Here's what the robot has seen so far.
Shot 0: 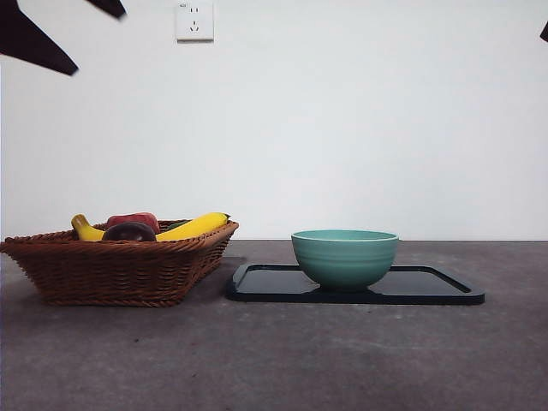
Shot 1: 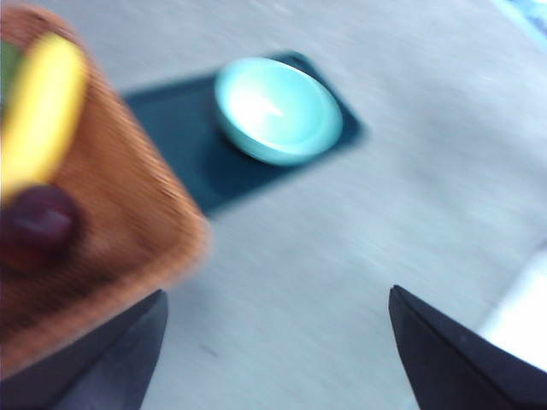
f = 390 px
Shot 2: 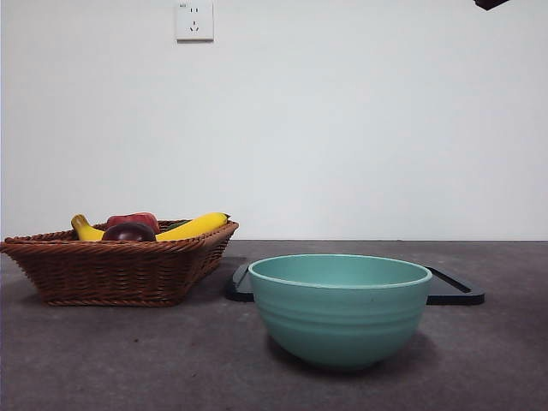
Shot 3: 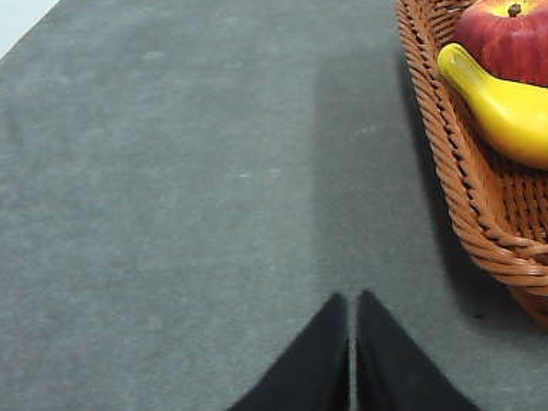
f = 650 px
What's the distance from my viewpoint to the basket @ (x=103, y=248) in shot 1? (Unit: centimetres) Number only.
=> 32.0
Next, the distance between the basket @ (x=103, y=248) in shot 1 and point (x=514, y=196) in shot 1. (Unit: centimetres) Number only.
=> 52.7
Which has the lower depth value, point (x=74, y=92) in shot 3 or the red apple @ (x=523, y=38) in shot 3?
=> red apple @ (x=523, y=38) in shot 3
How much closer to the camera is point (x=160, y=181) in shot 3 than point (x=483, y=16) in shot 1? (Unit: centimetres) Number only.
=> 41.1
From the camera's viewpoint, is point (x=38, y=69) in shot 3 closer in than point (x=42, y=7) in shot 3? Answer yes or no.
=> yes
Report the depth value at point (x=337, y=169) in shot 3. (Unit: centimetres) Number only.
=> 37.2
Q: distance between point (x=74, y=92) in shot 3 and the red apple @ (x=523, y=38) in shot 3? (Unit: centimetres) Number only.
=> 33.0
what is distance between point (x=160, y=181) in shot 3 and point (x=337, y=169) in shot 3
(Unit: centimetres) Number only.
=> 10.2
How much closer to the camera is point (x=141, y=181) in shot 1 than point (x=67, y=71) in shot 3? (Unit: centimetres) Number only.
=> 22.2
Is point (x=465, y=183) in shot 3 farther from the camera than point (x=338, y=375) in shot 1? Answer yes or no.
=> no
